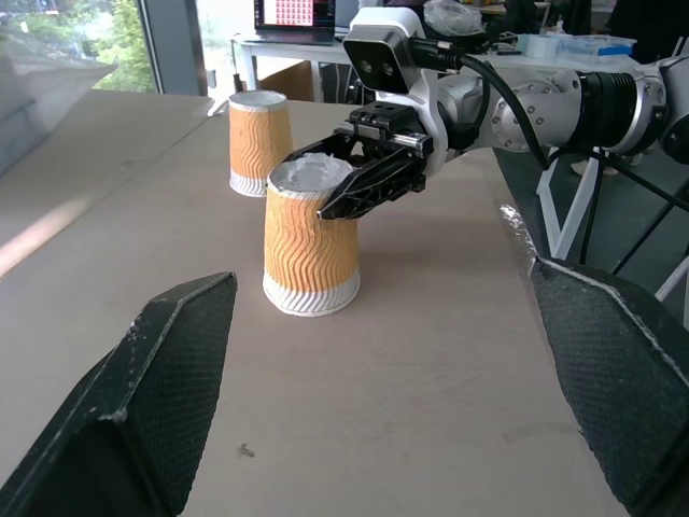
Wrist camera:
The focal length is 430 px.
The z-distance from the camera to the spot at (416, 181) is 0.285 m.
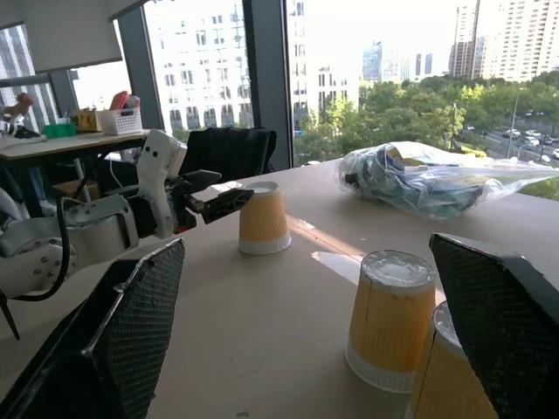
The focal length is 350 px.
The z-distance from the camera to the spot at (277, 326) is 0.328 m.
